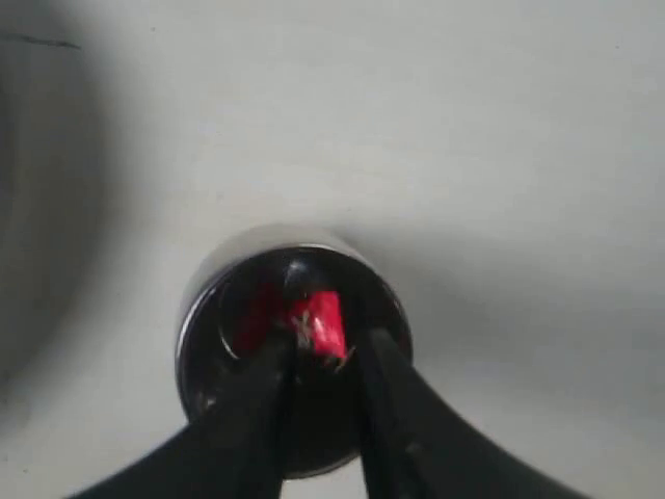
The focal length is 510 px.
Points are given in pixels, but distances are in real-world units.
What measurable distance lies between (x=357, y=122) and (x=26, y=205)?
136mm

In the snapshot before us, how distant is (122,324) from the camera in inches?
8.19

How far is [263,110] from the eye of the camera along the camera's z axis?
0.214 meters

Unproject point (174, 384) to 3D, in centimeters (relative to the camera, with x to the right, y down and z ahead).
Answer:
(-6.5, 6.5, 21.3)

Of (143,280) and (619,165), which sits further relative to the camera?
(619,165)

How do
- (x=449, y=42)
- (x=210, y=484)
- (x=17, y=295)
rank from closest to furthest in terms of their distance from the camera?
(x=210, y=484)
(x=17, y=295)
(x=449, y=42)

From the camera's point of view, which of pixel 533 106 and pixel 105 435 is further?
pixel 533 106

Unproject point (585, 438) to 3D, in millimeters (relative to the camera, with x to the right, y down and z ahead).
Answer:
(123, 102, 250)

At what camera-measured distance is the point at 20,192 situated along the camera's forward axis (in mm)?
199

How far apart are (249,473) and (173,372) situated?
0.159 m

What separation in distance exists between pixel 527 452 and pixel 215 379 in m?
0.173

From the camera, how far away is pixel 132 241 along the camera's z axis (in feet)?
0.680

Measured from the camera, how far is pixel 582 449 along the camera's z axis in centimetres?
25.0

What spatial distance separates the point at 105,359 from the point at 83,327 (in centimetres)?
1.5

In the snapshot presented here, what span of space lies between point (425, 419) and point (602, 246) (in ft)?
0.674

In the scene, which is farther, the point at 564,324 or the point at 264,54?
the point at 564,324

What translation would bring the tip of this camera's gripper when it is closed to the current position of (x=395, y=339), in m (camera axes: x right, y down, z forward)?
(0.020, 0.001, 0.032)

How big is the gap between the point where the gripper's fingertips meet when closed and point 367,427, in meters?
0.023

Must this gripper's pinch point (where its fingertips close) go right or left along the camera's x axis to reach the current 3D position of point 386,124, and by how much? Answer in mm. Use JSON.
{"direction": "right", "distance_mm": 25}

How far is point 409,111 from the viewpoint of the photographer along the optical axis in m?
0.226

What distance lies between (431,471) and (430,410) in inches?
0.71

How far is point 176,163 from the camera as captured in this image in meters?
0.209

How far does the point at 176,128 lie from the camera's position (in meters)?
0.208

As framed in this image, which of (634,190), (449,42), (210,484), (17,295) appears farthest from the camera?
(634,190)

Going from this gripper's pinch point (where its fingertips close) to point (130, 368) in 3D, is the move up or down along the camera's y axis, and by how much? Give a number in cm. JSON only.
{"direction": "down", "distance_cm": 2.5}

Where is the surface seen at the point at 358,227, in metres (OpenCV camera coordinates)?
(0.012, 0.000, 0.224)

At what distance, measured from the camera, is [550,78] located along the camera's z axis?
0.782 ft
